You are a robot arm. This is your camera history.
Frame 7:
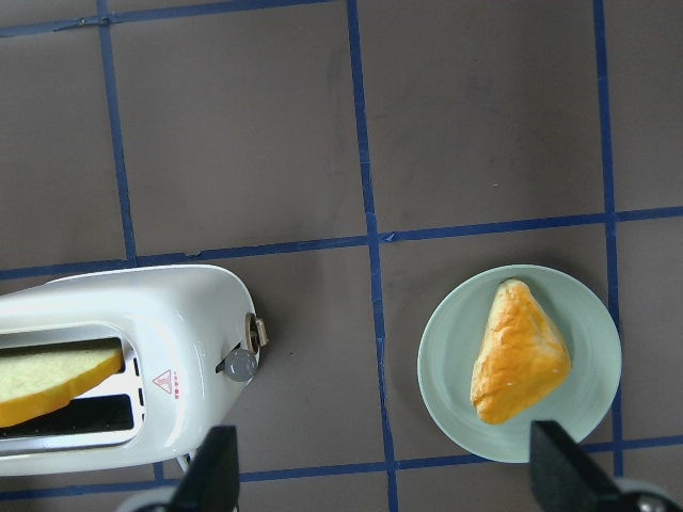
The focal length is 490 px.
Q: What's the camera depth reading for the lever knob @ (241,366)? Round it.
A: 14 in
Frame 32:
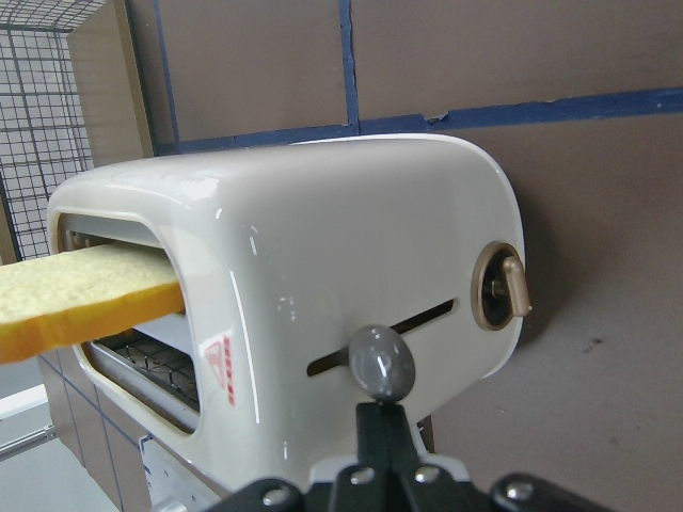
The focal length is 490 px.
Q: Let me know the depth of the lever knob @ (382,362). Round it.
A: 6 in
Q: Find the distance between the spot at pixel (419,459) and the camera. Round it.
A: 5 in
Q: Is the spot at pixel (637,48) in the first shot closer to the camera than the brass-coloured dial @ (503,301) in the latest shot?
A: No
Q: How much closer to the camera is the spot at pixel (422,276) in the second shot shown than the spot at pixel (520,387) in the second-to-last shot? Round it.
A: 11 in
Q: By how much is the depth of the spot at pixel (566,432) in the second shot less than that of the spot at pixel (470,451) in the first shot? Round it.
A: 9 in
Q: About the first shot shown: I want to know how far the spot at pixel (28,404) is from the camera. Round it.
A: 11 in
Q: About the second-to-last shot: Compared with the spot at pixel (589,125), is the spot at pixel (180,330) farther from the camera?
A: No
